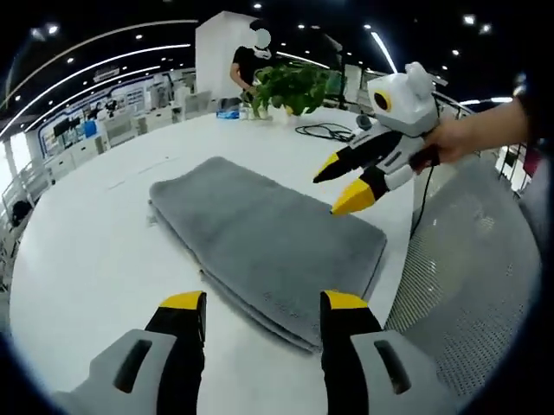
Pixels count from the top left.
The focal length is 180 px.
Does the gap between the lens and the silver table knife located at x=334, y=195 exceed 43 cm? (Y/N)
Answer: There isn't a silver table knife in this view.
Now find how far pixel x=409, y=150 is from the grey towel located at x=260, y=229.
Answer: 20.2 cm
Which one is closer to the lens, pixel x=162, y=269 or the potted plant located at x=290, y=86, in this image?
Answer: pixel x=162, y=269
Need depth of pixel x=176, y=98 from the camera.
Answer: 255.8 cm
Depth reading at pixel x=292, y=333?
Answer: 13.1 cm
